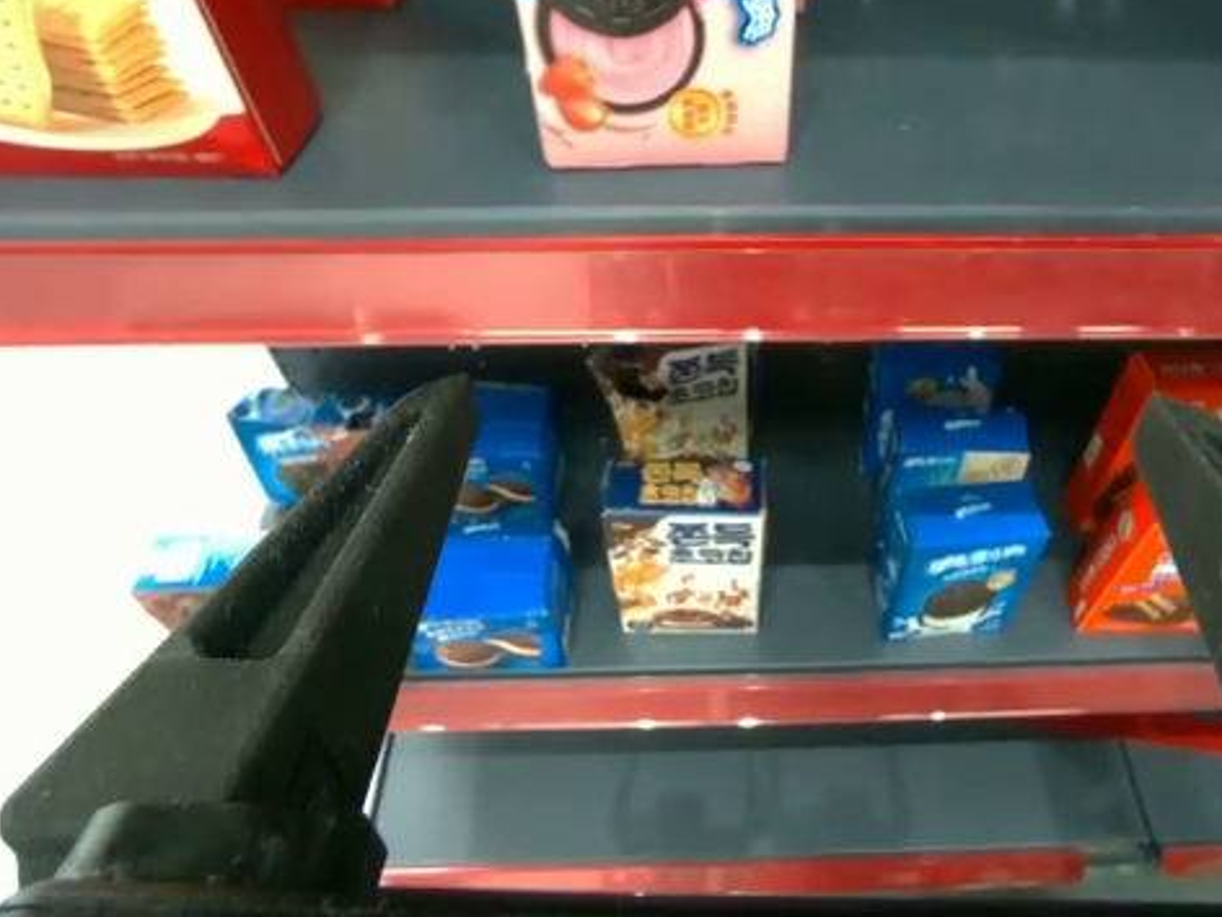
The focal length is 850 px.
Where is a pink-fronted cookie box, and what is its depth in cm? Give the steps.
Location: (661, 60)
Edge pixels: (529, 76), (790, 76)
Span in pixels = 790 - 529 = 261 px
True span ≈ 9.4 cm
Distance = focal length * true span / span in pixels = 850 * 9.4 / 261 = 30.6 cm
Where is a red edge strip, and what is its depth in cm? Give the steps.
Location: (827, 286)
Edge pixels: (737, 237), (738, 336)
Span in pixels = sqrt((738 - 737)^2 + (336 - 237)^2) = 99 px
True span ≈ 3.6 cm
Distance = focal length * true span / span in pixels = 850 * 3.6 / 99 = 30.9 cm
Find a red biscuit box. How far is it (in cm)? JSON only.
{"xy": [78, 79], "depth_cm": 29.3}
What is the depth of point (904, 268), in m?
0.303
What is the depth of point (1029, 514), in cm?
58.3
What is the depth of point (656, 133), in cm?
31.7
